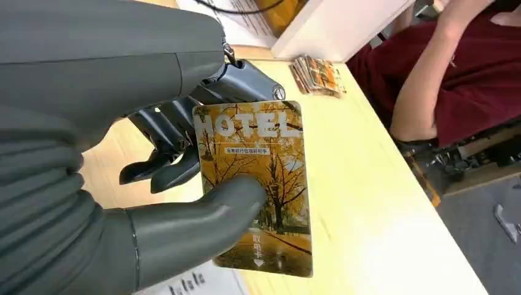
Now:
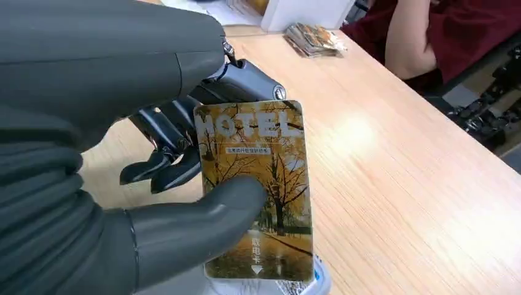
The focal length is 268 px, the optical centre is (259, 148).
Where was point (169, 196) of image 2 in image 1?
hidden
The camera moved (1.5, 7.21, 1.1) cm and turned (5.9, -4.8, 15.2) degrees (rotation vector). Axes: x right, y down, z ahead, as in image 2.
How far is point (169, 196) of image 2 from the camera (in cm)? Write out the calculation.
Same point in image 1: hidden, so can't triangulate
Depth ≈ 17.6 cm
